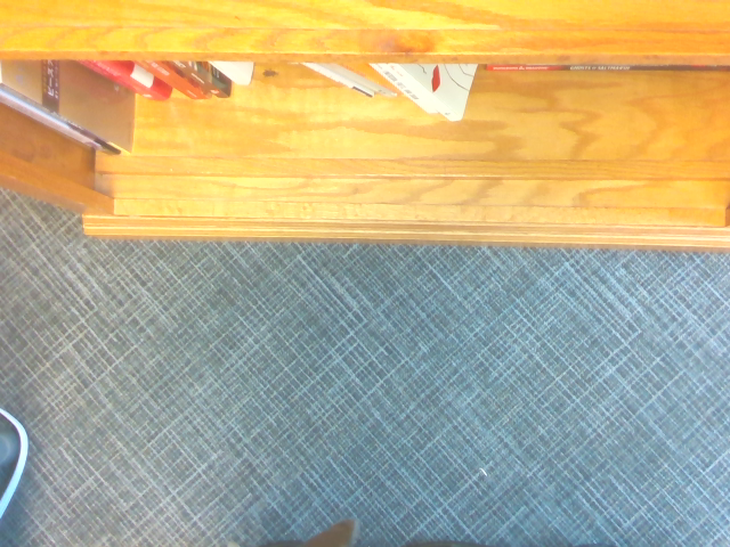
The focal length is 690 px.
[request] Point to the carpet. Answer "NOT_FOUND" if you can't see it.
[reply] 365,389
